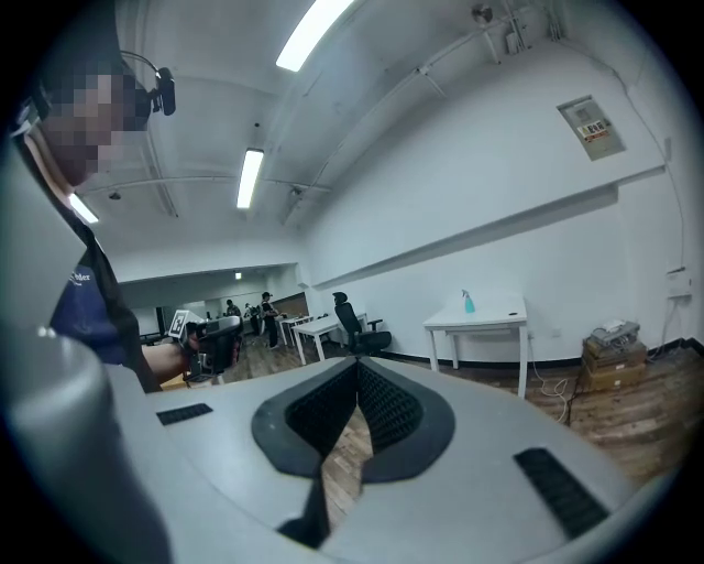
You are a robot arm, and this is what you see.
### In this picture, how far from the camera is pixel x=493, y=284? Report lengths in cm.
It's about 133.7 cm away.

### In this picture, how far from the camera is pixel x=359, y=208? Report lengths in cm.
It's about 237.7 cm away.

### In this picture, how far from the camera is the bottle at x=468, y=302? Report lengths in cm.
It's about 127.5 cm away.

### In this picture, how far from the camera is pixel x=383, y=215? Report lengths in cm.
It's about 205.9 cm away.

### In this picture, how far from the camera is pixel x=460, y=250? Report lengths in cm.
It's about 155.7 cm away.

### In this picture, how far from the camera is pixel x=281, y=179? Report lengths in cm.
It's about 251.0 cm away.

